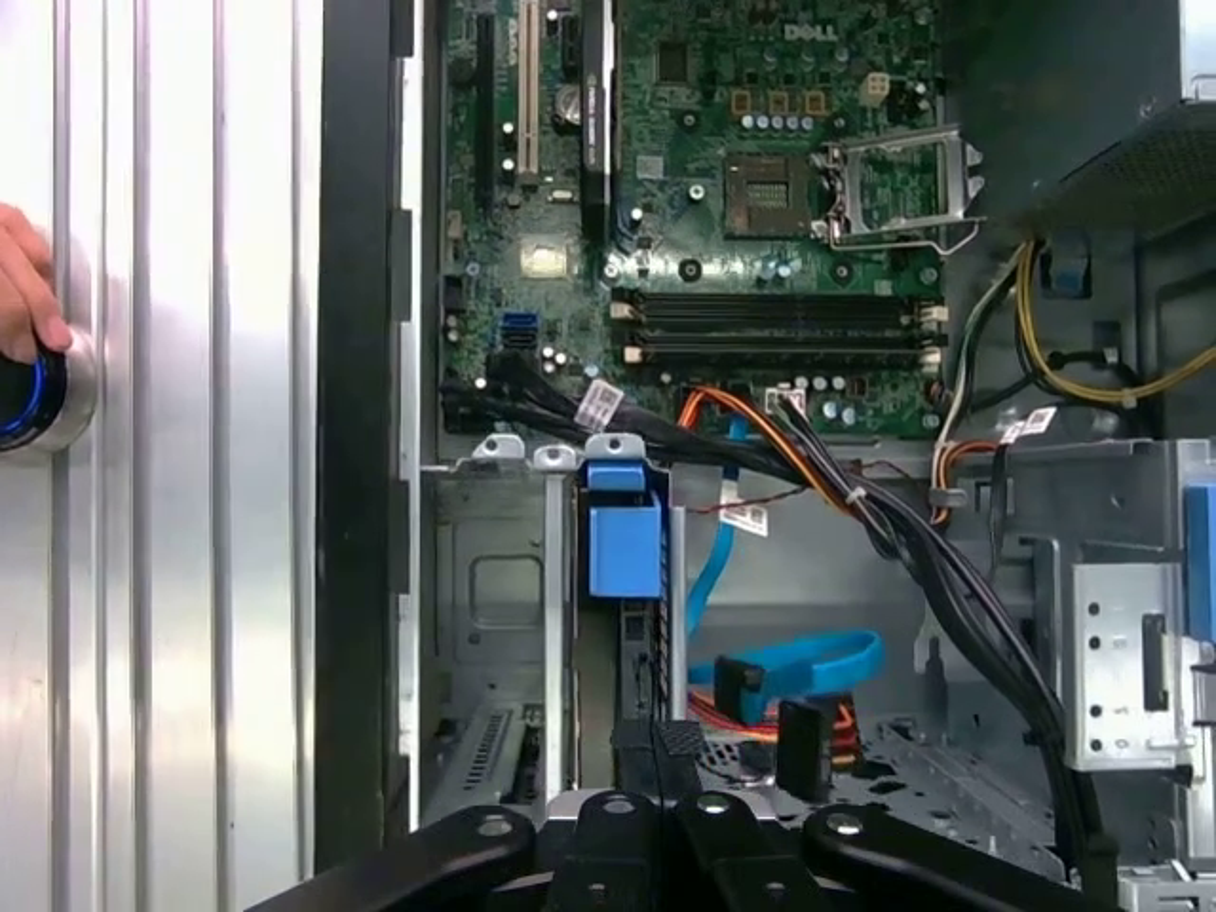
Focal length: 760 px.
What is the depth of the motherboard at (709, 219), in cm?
36.0
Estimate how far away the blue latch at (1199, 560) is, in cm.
22.2
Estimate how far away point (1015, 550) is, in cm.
36.8
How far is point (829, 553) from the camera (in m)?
0.38
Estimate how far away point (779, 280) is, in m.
0.37
